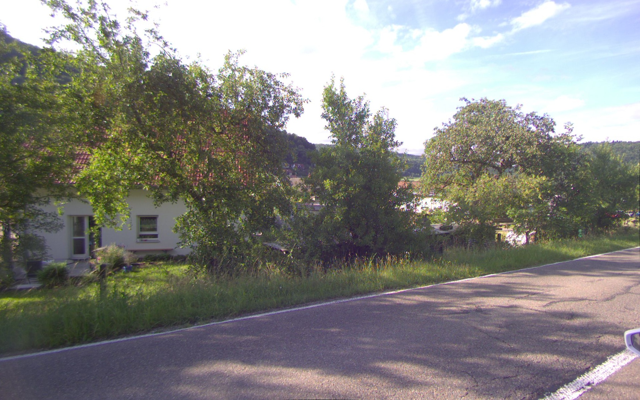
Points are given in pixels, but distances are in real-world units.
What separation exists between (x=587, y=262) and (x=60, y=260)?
18.3 metres

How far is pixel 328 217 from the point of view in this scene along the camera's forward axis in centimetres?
845

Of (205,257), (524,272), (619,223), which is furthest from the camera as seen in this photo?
(619,223)

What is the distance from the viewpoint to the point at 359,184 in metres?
8.76

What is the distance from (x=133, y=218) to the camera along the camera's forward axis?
16.7m

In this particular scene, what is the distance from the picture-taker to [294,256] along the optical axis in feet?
27.9

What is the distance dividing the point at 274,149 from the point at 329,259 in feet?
18.8

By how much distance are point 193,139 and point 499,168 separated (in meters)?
13.0

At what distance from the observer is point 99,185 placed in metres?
9.26

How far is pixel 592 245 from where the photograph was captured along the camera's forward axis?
11460 millimetres

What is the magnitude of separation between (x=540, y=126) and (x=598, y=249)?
7.08 meters

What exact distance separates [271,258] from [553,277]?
20.8ft

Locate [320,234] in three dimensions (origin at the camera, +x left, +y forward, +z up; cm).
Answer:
(5, 772, -74)

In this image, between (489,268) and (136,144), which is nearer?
(489,268)

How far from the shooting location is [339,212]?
7750 mm

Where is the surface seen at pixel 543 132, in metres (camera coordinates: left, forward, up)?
(-12.58, 18.72, 3.82)

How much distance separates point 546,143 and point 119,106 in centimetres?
1782

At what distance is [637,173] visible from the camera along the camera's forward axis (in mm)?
18063

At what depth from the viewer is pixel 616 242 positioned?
12766mm

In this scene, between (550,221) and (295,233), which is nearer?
(295,233)

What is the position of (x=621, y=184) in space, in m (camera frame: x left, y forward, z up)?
(-16.30, 17.86, 0.94)

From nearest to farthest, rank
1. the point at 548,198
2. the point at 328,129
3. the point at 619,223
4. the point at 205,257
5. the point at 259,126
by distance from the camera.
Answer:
the point at 205,257, the point at 328,129, the point at 259,126, the point at 548,198, the point at 619,223

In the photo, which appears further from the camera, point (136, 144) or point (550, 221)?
point (550, 221)
